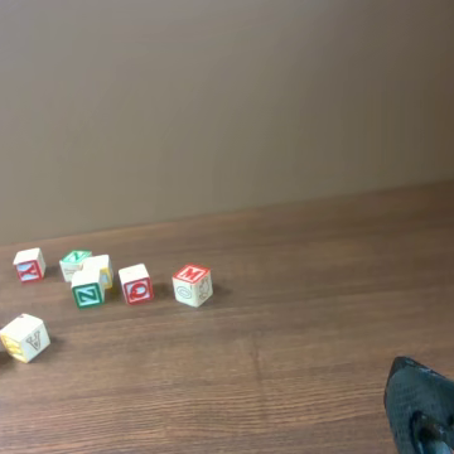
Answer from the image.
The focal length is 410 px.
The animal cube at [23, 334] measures 4.2 cm across.
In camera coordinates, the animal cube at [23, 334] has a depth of 38.1 cm.
